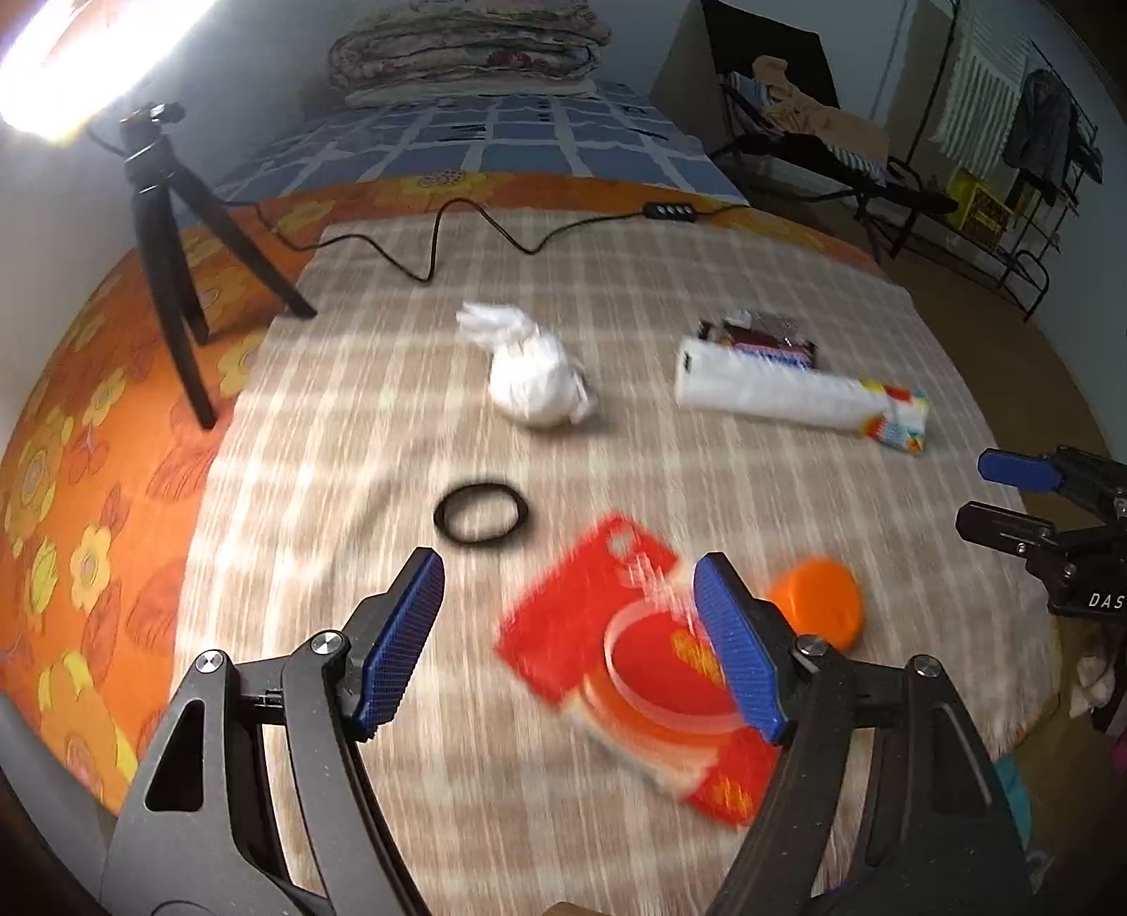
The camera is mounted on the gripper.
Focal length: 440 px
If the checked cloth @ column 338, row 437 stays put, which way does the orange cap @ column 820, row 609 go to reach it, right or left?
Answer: left
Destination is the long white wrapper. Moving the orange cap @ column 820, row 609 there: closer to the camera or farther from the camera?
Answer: farther
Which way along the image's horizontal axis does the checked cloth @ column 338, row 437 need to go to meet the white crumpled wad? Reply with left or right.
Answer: right
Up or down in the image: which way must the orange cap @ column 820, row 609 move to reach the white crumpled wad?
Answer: up
